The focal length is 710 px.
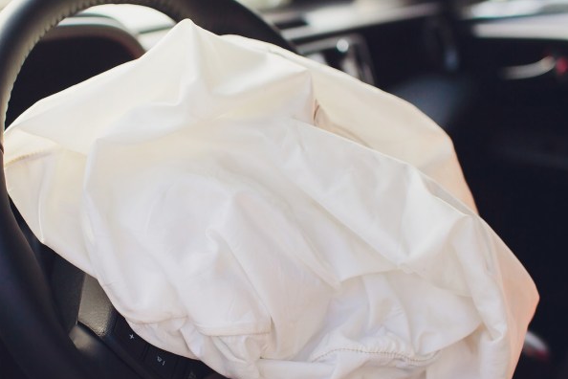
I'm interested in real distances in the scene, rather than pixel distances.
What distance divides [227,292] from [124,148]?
0.13m

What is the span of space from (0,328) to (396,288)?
0.30 meters

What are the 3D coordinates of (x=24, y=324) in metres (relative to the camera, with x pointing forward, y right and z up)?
(0.46, -0.17, -0.09)

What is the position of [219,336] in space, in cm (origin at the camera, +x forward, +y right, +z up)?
(51, -5, -11)

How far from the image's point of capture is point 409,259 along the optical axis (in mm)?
531

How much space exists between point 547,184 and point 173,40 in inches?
58.1

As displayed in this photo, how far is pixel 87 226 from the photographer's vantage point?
51 centimetres

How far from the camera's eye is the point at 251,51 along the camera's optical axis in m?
0.58

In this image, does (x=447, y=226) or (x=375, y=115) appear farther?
(x=375, y=115)

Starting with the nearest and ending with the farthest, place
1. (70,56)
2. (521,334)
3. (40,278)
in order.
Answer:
(40,278)
(521,334)
(70,56)

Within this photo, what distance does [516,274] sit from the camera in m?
0.61

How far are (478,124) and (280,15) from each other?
0.68 metres

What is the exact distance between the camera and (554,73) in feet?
5.92

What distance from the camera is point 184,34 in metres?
0.55

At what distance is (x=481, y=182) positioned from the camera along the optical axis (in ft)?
6.19

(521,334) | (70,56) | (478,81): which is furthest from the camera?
(478,81)

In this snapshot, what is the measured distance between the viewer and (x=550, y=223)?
183 cm

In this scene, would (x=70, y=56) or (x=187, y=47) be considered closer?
(x=187, y=47)

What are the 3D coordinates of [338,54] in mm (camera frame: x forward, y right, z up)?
(1422, 107, 265)

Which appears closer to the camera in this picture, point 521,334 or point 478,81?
point 521,334

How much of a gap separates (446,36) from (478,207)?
1.54 ft

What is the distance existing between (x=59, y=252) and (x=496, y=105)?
5.30 ft

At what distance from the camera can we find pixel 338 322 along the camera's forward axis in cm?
56
